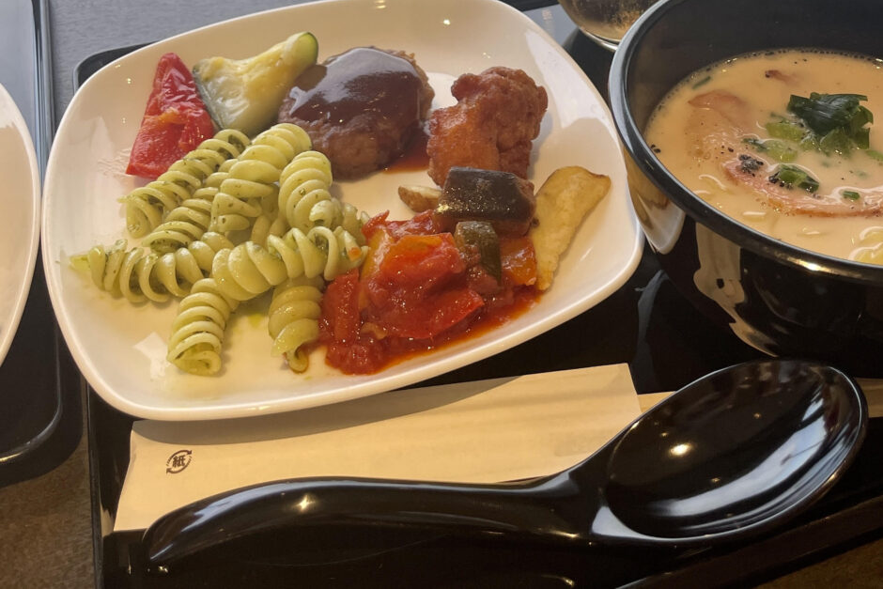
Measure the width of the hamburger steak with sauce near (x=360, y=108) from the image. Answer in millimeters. 50 mm
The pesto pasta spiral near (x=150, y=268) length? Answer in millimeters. 45 mm
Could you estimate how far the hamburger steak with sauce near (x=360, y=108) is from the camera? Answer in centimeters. 43.3 cm
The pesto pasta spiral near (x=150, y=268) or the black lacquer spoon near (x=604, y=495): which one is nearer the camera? the black lacquer spoon
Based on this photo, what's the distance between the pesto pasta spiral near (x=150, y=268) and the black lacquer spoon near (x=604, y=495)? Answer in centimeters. 14.7 cm
